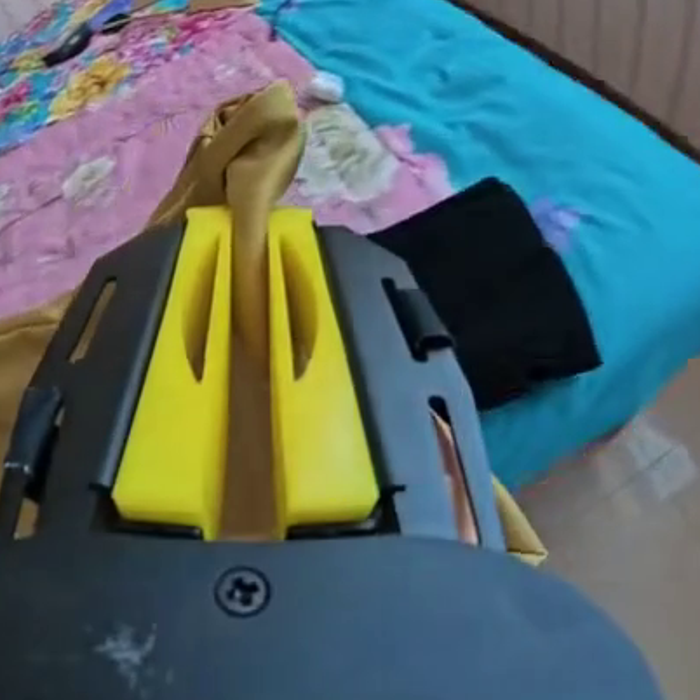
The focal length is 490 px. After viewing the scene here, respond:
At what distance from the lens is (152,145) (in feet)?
2.225

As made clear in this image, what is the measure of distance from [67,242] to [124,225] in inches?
4.16

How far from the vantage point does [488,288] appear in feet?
1.284

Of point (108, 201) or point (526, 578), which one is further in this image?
point (108, 201)

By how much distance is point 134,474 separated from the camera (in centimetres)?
6.5

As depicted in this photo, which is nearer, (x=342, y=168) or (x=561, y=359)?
(x=561, y=359)

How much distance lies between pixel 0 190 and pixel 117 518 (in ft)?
3.215

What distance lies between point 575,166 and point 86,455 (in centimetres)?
51.1

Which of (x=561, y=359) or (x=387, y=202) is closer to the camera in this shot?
(x=561, y=359)

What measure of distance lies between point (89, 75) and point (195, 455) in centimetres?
118.5

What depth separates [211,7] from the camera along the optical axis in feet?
2.926

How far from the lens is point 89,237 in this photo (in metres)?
0.614

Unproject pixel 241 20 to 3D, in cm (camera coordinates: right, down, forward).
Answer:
(-20.2, -66.2, 81.5)

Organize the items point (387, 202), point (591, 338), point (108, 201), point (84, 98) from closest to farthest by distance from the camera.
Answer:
1. point (591, 338)
2. point (387, 202)
3. point (108, 201)
4. point (84, 98)

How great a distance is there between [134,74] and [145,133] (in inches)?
9.82

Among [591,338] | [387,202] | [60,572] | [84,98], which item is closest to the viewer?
[60,572]

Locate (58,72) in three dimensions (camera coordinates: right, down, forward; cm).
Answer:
(-75.7, -70.2, 97.0)

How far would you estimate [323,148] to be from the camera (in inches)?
22.74

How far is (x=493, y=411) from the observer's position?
0.393 metres

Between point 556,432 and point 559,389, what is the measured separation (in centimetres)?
3.9

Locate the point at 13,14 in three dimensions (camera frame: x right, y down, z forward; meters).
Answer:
(-1.346, -1.303, 1.314)

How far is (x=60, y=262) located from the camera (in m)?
0.605

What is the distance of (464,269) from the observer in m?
0.403
